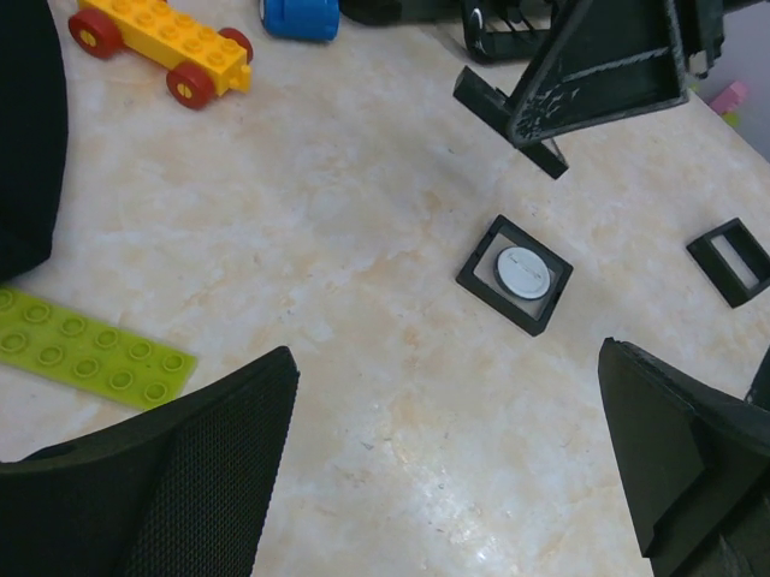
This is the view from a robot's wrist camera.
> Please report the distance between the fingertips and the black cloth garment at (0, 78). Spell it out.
thirty-one centimetres
